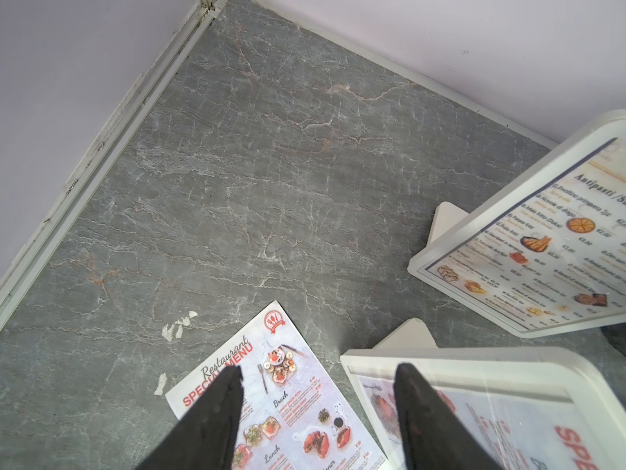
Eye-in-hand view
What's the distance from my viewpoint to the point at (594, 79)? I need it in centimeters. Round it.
Maybe 34 cm.

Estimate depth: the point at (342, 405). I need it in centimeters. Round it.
Estimated at 29 cm.

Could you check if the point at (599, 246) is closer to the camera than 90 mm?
Nope.

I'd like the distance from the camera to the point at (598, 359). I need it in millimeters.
Close to 340 mm.

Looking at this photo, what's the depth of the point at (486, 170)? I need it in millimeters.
Looks like 382 mm.

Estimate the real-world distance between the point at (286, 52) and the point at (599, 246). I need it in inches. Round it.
Roughly 16 in in a straight line.

